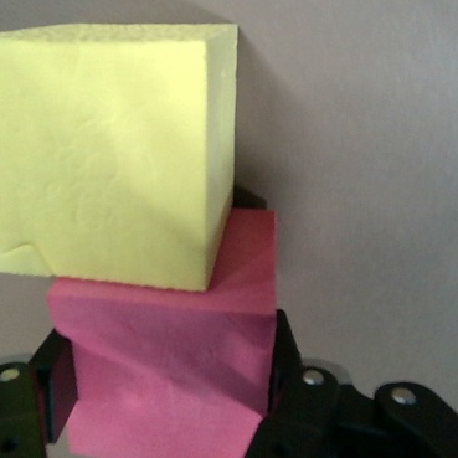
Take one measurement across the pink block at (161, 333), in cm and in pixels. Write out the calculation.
Real size ≈ 5.5 cm
Edge pixels: (62, 333), (273, 333)
Size in pixels = 273 - 62 = 211 px
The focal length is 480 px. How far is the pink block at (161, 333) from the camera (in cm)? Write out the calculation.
Depth = focal length × real size / size in pixels = 480 × 5.5 / 211 = 12.5 cm
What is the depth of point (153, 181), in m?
0.11
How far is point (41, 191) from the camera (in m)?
0.12
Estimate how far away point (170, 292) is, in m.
0.12
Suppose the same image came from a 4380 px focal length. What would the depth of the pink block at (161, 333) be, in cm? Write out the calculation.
Depth = focal length × real size / size in pixels = 4380 × 5.5 / 211 = 114.2 cm
